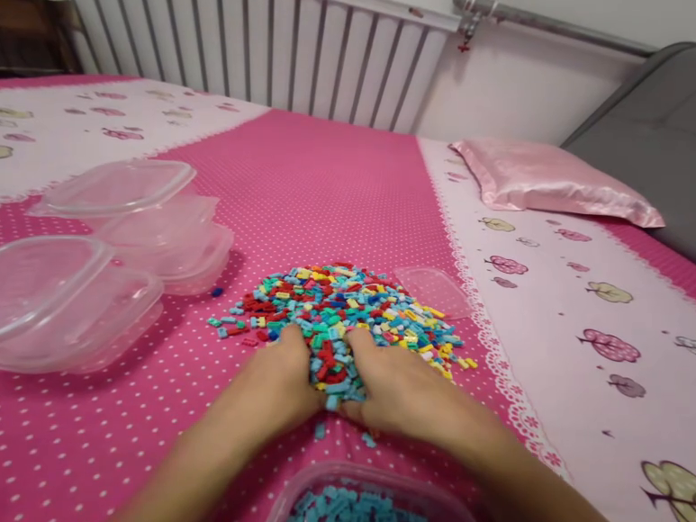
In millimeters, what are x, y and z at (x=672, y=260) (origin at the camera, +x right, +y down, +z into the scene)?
(780, -2, 652)

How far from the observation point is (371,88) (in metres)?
1.390

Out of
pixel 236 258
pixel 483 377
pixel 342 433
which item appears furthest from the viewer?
pixel 236 258

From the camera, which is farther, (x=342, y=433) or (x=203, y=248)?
(x=203, y=248)

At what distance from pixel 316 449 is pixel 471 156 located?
4.341ft

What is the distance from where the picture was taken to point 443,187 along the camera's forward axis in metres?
0.871

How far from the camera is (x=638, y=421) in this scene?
0.273 meters

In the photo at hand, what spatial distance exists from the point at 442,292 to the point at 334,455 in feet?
0.958

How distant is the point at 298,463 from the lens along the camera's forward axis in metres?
0.198

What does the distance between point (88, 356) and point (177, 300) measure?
0.098 meters

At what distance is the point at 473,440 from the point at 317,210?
0.530m

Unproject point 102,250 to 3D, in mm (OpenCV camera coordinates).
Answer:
(-188, -10, 227)

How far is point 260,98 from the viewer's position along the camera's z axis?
147.5cm

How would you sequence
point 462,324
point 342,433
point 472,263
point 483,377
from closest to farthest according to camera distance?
point 342,433
point 483,377
point 462,324
point 472,263

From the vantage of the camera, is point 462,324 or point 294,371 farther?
point 462,324

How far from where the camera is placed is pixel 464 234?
2.012 feet

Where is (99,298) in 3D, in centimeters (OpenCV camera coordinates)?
(-22.0, 4.5, 25.7)

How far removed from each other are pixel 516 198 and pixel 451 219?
11.01 inches

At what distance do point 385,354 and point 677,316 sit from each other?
1.988ft

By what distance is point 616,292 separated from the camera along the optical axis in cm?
50.2

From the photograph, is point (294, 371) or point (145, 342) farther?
point (145, 342)

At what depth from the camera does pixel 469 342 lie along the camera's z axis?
0.335 m

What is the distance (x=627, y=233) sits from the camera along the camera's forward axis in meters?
0.766
